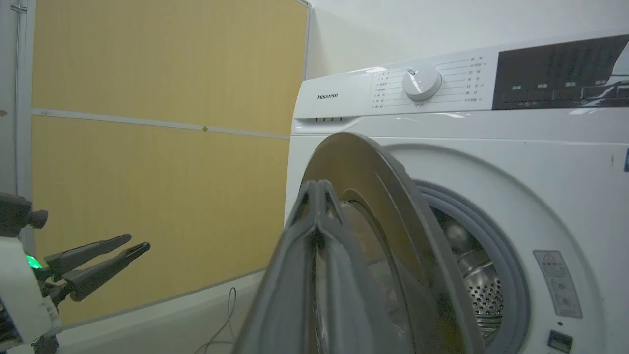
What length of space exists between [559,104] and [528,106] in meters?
0.029

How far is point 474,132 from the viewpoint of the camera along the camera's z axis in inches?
13.20

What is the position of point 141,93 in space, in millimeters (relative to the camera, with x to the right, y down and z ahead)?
(-554, -265, 759)

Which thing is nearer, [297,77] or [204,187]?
[204,187]

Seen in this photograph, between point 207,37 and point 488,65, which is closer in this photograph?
point 488,65

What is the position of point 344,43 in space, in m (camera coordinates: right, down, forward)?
(0.119, -0.509, 0.919)

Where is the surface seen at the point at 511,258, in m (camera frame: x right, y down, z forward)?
(0.264, 0.111, 0.313)

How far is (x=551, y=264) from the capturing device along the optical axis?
0.287 metres

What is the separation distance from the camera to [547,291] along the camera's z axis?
290 mm

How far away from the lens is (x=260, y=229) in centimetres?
118.5

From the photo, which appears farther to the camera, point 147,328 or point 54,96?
point 147,328

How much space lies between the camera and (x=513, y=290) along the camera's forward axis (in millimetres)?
318

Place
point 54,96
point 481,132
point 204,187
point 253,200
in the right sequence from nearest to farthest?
point 481,132
point 54,96
point 204,187
point 253,200

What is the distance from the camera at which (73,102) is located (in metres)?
0.658

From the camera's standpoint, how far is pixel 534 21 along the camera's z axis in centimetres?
54.2

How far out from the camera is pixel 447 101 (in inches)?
14.52

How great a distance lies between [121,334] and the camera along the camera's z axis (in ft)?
2.712

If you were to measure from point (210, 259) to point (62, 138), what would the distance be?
66.7 cm

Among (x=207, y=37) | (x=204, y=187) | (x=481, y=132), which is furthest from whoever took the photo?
(x=204, y=187)

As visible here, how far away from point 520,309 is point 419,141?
271 millimetres

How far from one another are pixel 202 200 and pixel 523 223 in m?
0.999

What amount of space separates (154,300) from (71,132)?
0.663 metres

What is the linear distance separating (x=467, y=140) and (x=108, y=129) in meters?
0.962
